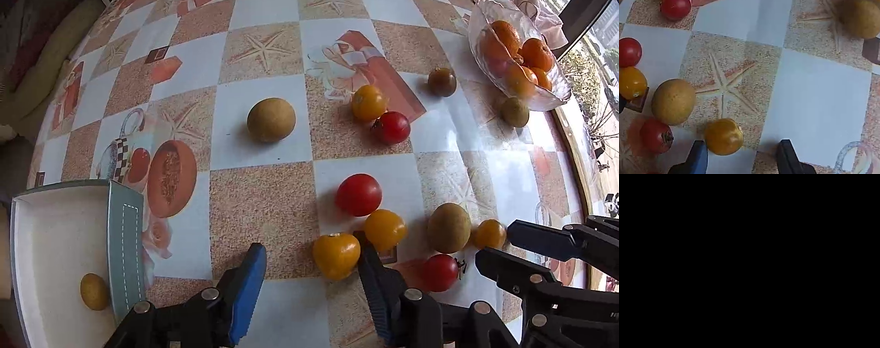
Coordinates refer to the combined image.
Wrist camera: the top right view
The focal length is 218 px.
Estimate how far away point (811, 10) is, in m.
0.137
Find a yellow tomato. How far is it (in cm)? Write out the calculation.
Location: (724, 135)
Edge pixels: (718, 119), (729, 155)
Size in the image = √((729 − 718)² + (155 − 119)²) = 38 px
Real size ≈ 2.1 cm
Distance from the camera = focal length × real size / size in the image = 218 × 2.1 / 38 = 12.0 cm
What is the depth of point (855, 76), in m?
0.128
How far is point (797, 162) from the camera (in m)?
0.097
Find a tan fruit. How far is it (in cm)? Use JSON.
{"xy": [861, 17], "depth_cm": 11.1}
